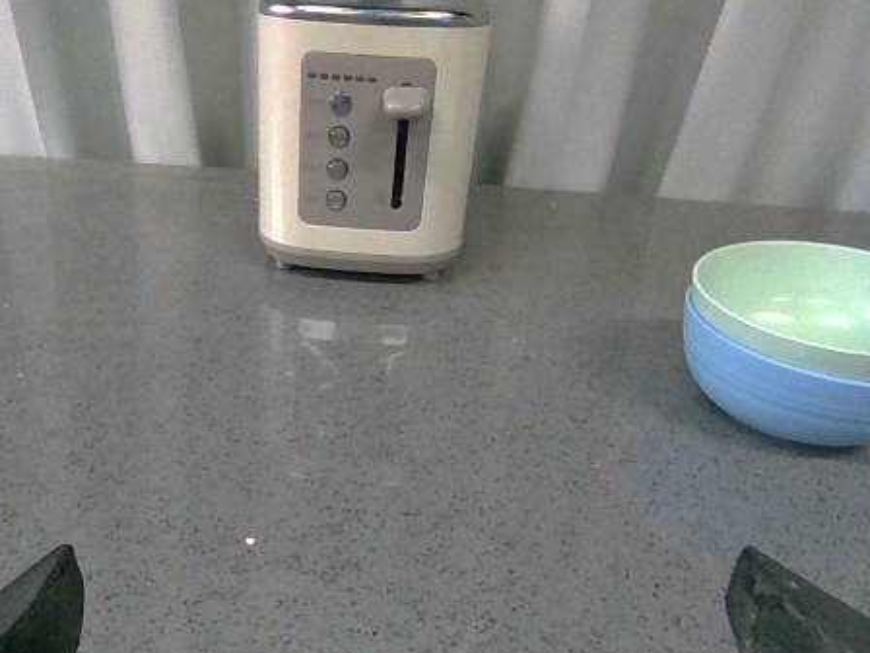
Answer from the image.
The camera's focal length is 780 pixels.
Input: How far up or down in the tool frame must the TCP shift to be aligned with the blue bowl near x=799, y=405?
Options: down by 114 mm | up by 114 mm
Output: down by 114 mm
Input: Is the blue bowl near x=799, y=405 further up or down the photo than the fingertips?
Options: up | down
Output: up
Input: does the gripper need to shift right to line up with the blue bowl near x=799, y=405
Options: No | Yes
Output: Yes
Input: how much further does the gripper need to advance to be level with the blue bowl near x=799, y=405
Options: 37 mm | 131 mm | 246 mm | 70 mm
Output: 246 mm
